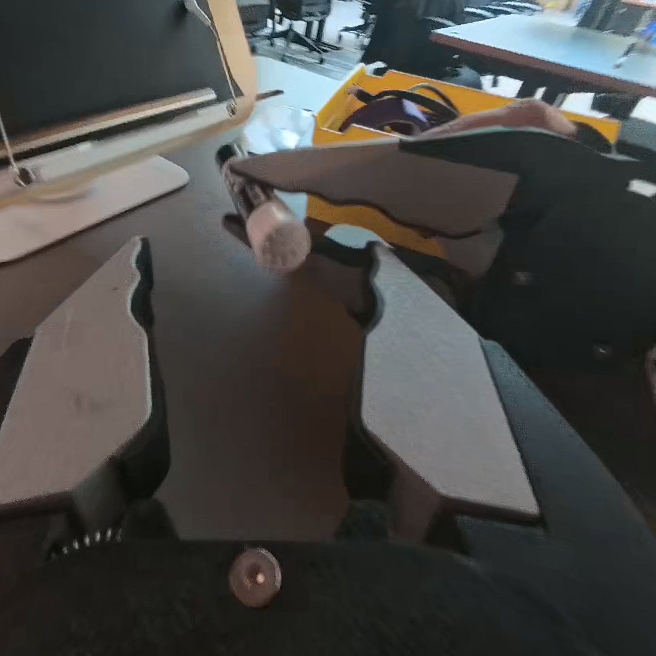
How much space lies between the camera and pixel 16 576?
0.168 ft

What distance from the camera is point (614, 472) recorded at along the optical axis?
0.945 ft

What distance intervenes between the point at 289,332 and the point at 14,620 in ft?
0.859

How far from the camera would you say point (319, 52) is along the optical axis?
369.1cm

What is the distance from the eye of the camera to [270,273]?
34.4 centimetres

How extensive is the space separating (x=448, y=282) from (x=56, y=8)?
0.289 meters

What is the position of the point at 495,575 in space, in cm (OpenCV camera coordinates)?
(2.0, 3.0, 6.1)

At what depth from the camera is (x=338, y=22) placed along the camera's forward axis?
4563mm

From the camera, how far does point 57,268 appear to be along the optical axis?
0.291 meters

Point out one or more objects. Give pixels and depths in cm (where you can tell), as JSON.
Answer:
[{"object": "black-and-white dry-erase marker", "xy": [262, 215], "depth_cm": 13.6}, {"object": "yellow bin", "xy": [383, 122]}]

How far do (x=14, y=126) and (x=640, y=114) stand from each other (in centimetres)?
335.3

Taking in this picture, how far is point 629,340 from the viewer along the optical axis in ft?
0.572

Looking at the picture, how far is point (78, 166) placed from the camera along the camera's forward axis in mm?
232

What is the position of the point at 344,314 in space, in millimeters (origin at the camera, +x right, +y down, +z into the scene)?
(10, -14, 332)

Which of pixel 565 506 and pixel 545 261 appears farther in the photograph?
pixel 545 261

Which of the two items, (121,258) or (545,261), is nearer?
(121,258)

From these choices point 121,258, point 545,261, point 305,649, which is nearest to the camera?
point 305,649

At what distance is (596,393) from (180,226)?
1.100 feet
